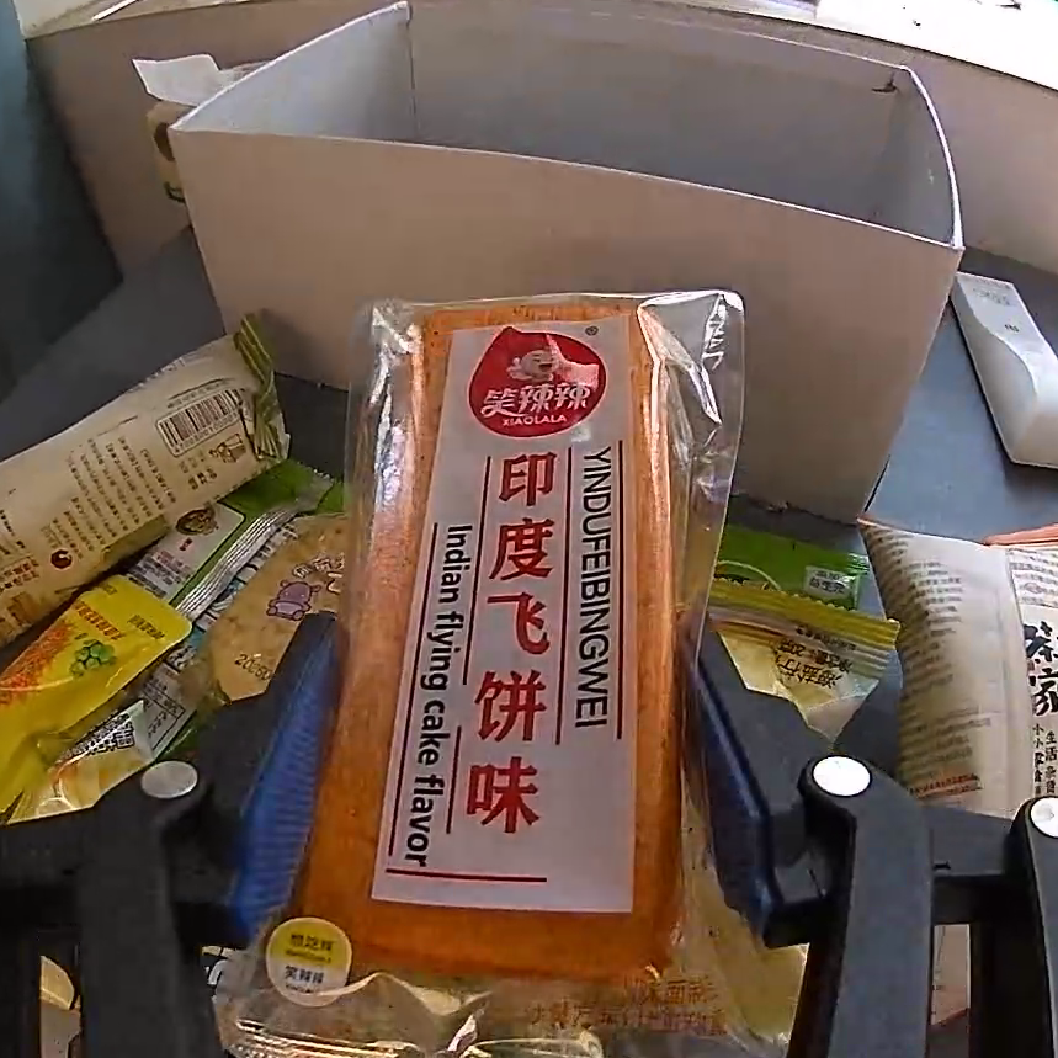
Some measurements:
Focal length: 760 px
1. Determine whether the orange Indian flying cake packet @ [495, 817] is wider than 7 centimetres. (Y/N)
N.
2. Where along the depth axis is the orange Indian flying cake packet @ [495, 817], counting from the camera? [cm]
8.7 centimetres.
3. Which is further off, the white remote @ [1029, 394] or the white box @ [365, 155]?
The white remote.
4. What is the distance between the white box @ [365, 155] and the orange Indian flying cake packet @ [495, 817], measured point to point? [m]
0.204 metres.
